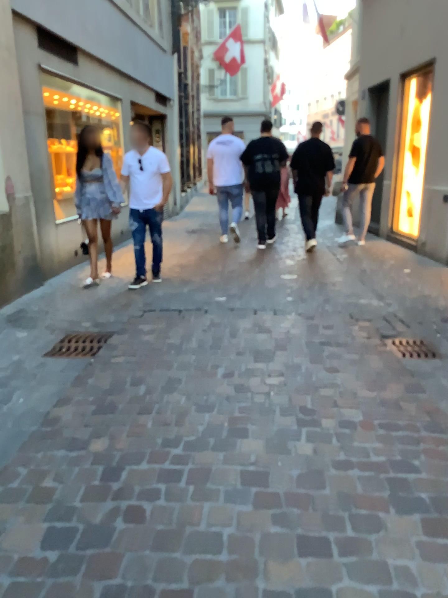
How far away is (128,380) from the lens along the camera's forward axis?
291cm

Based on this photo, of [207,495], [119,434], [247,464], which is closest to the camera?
[207,495]

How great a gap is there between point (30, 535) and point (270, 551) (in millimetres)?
826

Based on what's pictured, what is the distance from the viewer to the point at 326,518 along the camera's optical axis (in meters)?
1.73

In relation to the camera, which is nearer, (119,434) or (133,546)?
(133,546)

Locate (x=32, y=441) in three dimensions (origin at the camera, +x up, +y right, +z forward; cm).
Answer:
(-70, -90, 231)

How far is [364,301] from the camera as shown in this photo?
4.51 metres

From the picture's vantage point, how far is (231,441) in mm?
2215

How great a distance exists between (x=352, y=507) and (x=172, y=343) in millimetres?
1942

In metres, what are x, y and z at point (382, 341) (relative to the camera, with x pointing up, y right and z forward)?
(-0.35, 1.15, 3.52)

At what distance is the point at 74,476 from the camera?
2.01 meters

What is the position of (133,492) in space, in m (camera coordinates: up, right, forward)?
(-0.77, -0.35, 1.88)

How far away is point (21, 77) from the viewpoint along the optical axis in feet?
14.9

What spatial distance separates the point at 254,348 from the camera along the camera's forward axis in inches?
132

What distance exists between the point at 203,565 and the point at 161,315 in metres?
2.71

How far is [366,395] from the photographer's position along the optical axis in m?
2.68

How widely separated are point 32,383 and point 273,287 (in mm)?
2668

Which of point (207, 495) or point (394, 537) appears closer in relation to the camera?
point (394, 537)

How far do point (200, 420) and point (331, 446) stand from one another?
0.64 metres

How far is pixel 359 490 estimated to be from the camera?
6.15ft

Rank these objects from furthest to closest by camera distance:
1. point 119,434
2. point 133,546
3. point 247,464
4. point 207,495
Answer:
point 119,434, point 247,464, point 207,495, point 133,546

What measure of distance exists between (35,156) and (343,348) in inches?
138
